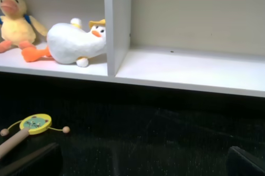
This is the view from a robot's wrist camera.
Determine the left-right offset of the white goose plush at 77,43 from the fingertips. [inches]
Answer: 5.1 inches left
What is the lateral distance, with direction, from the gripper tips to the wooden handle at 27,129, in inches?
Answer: 8.0 inches left
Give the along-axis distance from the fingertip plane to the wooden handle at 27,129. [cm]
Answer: 15.3 centimeters
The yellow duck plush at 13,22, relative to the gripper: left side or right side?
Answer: Left
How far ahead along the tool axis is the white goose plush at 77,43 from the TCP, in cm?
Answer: 25.2 centimeters
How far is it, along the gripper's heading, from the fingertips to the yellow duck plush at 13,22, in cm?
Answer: 32.8 centimeters
